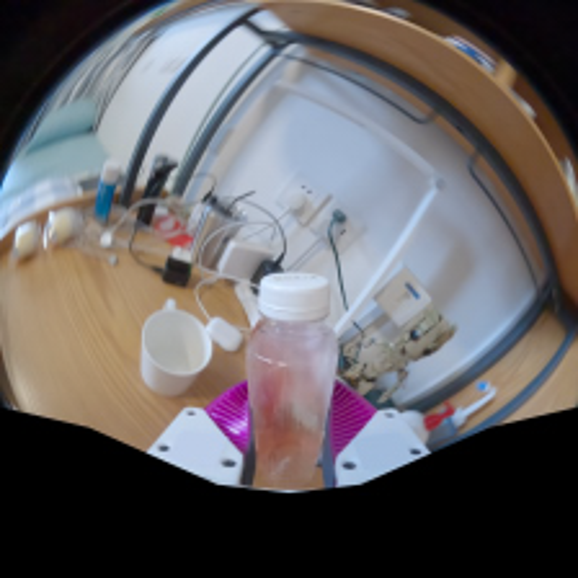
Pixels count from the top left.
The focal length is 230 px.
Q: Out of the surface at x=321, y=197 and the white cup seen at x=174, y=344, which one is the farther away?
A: the surface at x=321, y=197
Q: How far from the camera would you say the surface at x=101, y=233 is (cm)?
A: 28.9 cm
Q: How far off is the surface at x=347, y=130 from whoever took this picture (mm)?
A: 344 mm
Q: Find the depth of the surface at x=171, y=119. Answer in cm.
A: 37.6 cm
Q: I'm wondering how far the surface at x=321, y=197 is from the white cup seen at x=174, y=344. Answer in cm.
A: 35.6 cm
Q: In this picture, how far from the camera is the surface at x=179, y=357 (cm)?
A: 26.0 cm
